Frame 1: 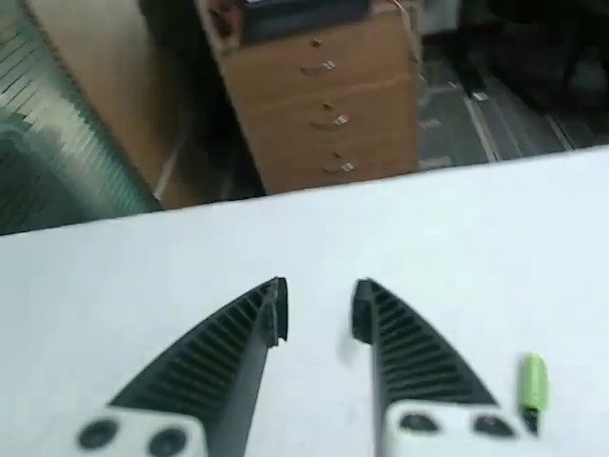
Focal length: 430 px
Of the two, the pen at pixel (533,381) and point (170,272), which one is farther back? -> point (170,272)
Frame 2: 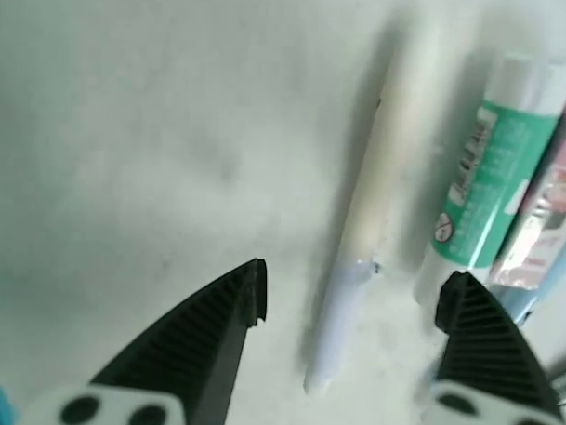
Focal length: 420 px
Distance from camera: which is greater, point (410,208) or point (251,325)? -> point (410,208)
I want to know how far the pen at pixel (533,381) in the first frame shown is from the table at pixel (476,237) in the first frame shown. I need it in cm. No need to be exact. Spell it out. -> fourteen centimetres
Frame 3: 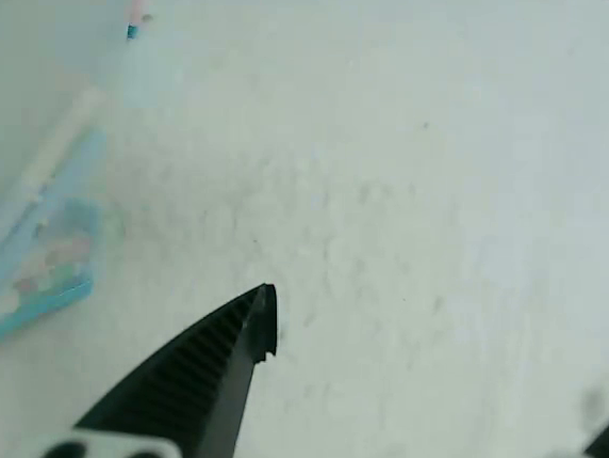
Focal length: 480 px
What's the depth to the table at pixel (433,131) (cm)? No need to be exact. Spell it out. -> thirty-eight centimetres
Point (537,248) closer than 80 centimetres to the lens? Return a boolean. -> true
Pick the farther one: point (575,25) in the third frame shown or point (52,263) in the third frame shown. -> point (575,25) in the third frame shown
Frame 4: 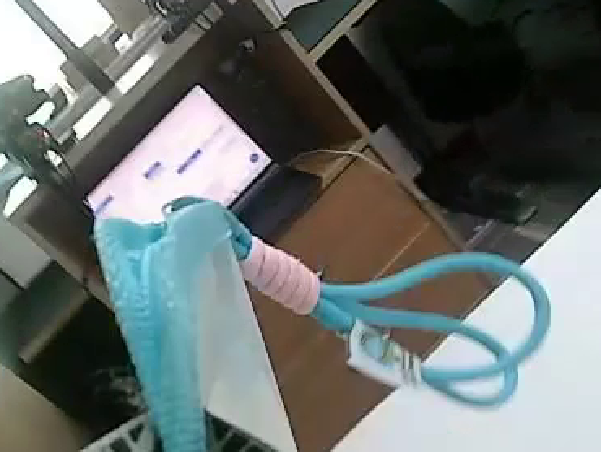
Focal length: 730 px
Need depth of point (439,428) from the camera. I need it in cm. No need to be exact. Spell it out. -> forty-eight centimetres
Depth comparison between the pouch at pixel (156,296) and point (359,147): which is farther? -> point (359,147)
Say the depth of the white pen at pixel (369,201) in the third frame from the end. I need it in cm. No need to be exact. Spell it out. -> fourteen centimetres
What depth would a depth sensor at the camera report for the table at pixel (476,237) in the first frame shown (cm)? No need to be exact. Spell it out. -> forty-two centimetres
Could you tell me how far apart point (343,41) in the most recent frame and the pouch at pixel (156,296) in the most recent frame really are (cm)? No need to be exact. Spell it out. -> one hundred ninety-four centimetres
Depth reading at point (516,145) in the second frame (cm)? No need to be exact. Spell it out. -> twelve centimetres
